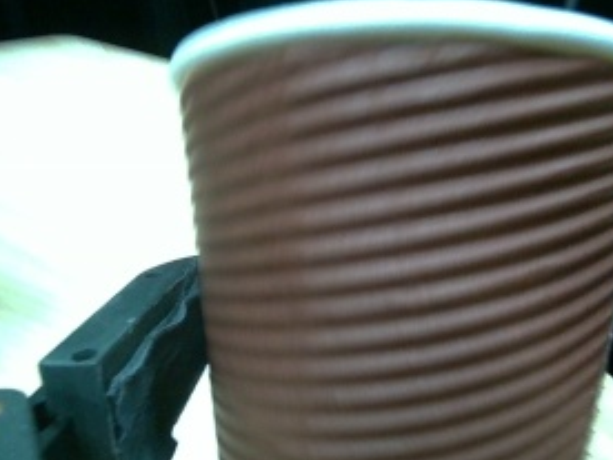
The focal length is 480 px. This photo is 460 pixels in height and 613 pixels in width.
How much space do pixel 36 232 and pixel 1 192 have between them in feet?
0.168

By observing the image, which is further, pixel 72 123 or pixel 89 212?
pixel 72 123

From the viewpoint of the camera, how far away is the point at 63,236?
246 mm

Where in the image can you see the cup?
[425, 278]

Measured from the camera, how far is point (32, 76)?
1.471 ft

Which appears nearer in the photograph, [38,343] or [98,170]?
[38,343]

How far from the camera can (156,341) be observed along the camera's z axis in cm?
7.2

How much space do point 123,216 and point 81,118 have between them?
0.149 m

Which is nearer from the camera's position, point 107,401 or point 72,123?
point 107,401

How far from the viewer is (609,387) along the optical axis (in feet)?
0.548

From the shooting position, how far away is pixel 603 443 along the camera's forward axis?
148 millimetres

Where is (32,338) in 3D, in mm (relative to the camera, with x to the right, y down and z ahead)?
(-101, 41, 190)

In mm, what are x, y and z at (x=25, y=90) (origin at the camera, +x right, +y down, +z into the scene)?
(-224, -113, 419)

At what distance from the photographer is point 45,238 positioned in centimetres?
24.4

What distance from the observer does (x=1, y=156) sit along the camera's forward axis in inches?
12.51

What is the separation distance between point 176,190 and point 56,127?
131 mm

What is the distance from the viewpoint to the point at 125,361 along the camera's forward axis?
67mm

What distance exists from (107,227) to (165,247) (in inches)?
1.41
